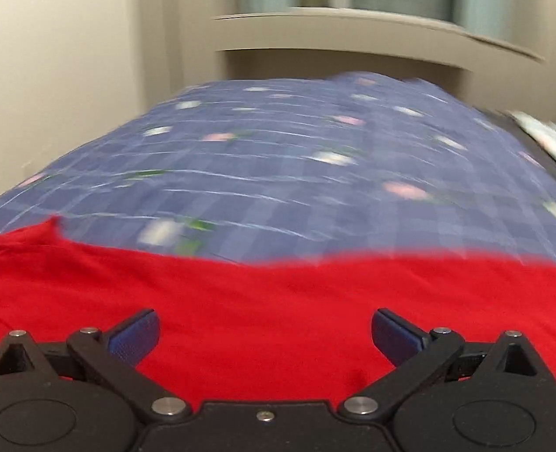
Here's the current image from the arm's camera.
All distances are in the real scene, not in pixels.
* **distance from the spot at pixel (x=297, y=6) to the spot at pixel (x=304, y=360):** 228 cm
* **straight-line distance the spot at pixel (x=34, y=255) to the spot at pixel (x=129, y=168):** 26 cm
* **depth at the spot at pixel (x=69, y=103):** 124 cm
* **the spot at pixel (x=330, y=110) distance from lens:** 76 cm
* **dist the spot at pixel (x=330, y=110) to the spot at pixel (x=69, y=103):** 125 cm
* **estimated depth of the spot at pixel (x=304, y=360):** 18 cm
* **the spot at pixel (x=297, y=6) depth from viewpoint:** 185 cm
